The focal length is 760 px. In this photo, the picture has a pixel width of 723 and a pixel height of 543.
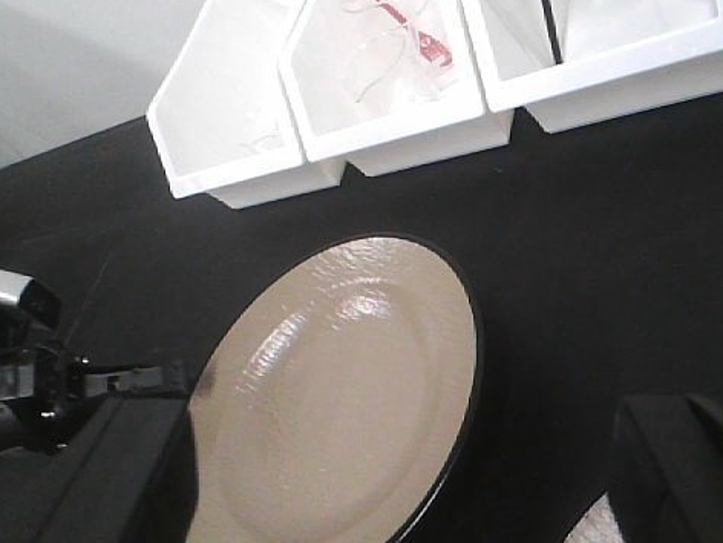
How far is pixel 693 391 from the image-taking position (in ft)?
1.19

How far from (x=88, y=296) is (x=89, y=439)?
2.376 ft

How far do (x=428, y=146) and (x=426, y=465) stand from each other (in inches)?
10.22

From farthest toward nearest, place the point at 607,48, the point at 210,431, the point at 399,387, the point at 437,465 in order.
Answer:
the point at 607,48, the point at 210,431, the point at 399,387, the point at 437,465

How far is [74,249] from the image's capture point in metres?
0.87

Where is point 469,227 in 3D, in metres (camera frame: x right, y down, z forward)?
(0.074, -0.029, 0.513)

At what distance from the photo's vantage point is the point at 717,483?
91mm

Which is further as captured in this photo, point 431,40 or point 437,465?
point 431,40

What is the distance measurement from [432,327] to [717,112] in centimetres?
21.6

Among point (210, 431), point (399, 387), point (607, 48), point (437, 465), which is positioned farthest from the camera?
point (607, 48)

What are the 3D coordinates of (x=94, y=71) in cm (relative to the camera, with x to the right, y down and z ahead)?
(-32.2, -24.2, 93.5)

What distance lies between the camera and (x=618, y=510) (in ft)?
0.36

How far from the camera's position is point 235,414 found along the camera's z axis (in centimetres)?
47.1

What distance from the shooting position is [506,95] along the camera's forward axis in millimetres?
469

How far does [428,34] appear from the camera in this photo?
24.27 inches

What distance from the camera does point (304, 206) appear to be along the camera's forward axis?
2.119ft

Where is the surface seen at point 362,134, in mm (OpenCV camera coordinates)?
(1, -98, 541)

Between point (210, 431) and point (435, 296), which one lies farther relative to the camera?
point (210, 431)

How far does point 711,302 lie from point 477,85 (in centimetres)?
19.8

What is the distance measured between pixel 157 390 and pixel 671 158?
1.143 feet

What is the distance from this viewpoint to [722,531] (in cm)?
8.3

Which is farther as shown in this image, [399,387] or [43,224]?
[43,224]

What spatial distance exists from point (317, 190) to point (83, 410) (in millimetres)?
262
